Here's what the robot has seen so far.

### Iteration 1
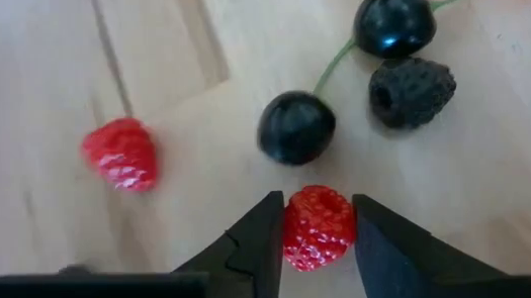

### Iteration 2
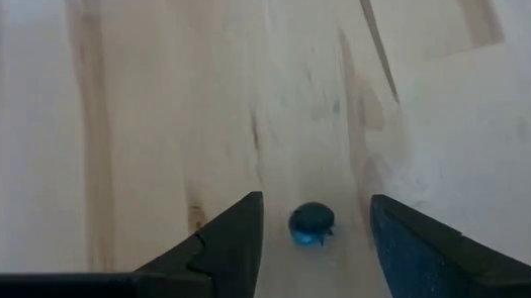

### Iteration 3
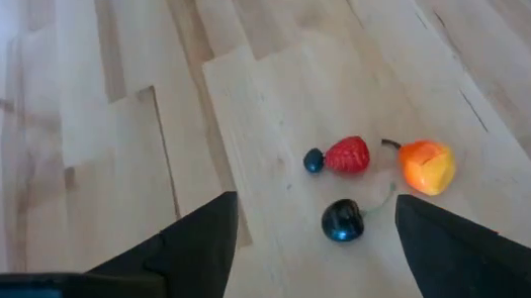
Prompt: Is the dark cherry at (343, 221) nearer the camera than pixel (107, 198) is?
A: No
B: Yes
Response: B

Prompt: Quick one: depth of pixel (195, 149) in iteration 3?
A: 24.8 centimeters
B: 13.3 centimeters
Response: A

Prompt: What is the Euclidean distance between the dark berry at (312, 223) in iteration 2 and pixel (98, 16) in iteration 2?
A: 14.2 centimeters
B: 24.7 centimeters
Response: A

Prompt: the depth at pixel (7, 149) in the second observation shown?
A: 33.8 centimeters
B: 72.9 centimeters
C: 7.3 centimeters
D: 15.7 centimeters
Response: D

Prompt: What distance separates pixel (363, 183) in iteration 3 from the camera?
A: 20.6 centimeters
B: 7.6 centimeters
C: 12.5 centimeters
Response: A

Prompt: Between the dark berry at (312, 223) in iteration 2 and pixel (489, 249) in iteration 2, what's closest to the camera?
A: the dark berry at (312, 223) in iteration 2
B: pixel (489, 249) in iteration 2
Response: B

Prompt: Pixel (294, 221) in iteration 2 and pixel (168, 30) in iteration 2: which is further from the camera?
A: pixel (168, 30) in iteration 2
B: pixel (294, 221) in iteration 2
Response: A

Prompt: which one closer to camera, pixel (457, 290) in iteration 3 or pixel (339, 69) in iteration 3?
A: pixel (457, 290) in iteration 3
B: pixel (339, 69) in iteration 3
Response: A

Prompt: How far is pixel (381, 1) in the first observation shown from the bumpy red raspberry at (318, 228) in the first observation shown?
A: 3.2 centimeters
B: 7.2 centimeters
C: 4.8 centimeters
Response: B

